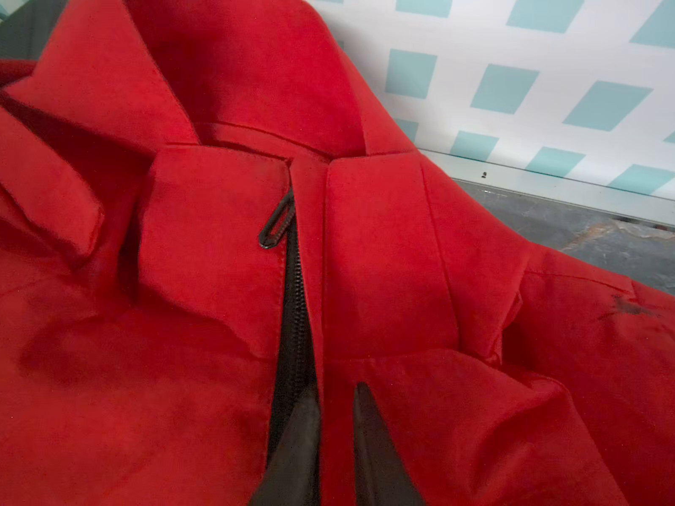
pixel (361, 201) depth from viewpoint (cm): 11.3
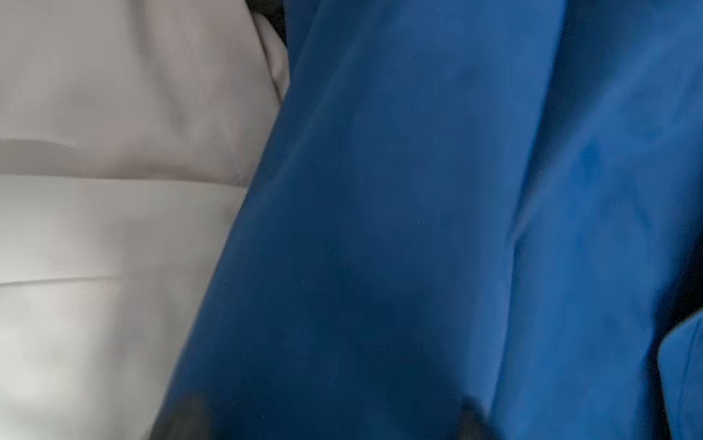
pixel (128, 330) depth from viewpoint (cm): 14.2
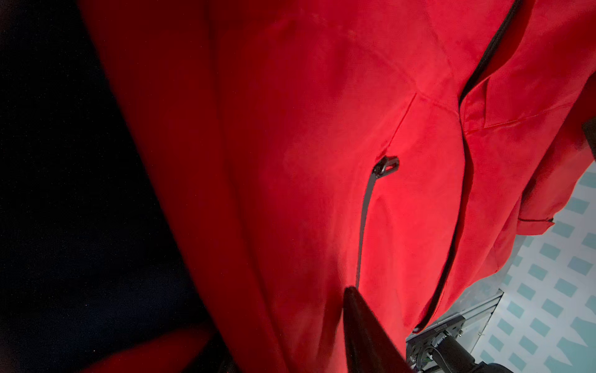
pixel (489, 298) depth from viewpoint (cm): 56.8
